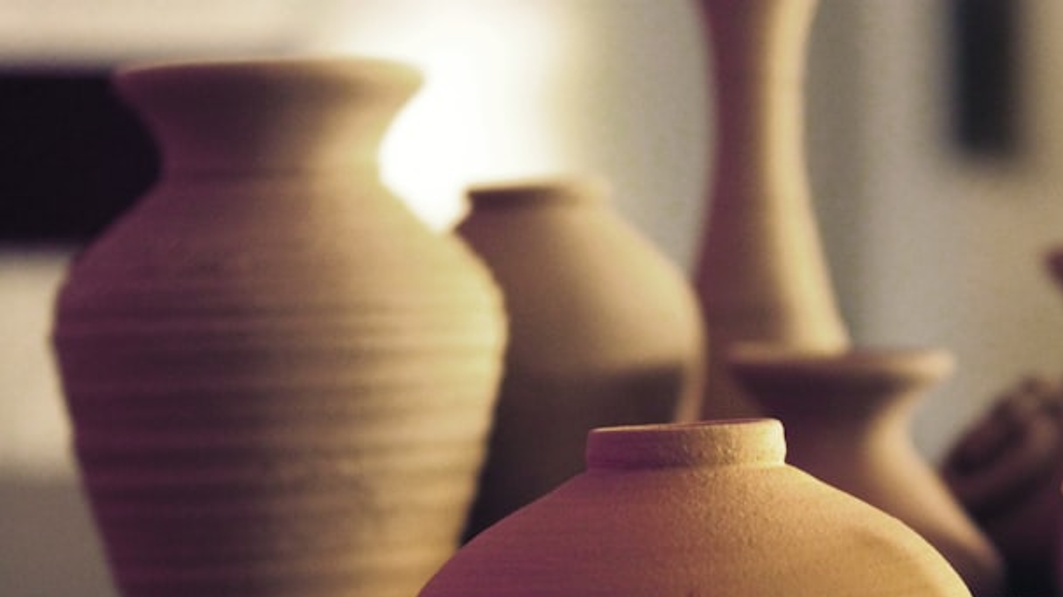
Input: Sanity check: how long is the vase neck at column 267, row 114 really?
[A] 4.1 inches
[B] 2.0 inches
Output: [B]
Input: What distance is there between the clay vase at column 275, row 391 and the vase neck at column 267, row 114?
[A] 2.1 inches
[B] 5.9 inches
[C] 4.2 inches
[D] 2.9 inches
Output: [A]
